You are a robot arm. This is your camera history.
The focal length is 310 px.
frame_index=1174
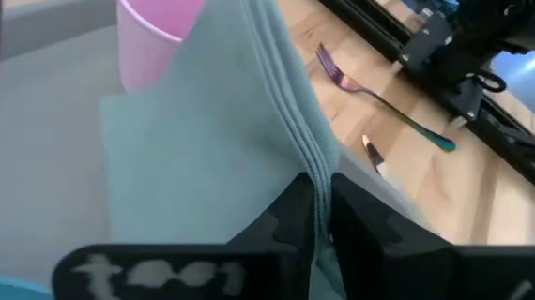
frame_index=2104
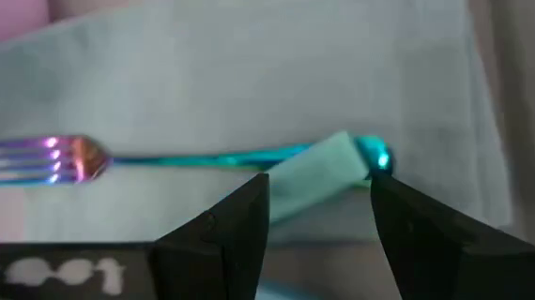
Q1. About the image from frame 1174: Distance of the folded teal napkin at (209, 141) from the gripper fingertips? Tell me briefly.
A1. About 2.3 in straight-line.

